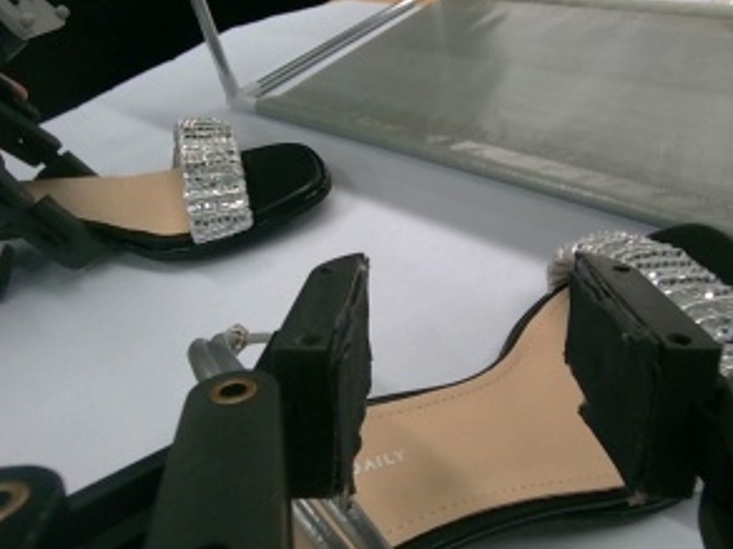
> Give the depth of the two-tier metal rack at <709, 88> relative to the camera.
31.6 cm.
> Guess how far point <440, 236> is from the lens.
27.5 cm.
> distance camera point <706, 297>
15.5 cm.
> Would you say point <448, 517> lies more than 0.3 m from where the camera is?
No.
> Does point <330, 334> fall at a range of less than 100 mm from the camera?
Yes.
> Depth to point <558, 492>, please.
14.8 cm.
